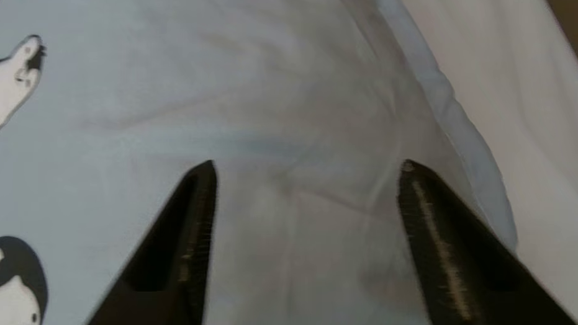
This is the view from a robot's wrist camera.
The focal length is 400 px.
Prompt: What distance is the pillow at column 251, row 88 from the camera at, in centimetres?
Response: Approx. 18.2 centimetres

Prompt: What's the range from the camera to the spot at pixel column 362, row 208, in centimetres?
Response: Approx. 15.9 centimetres

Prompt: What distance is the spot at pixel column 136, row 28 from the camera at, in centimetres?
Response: Approx. 20.4 centimetres

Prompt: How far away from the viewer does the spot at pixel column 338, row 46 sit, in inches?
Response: Approx. 7.8 inches

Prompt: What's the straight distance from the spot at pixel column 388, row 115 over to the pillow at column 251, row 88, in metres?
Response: Approx. 0.063 metres

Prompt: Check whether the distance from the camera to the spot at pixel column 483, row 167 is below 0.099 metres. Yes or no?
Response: No

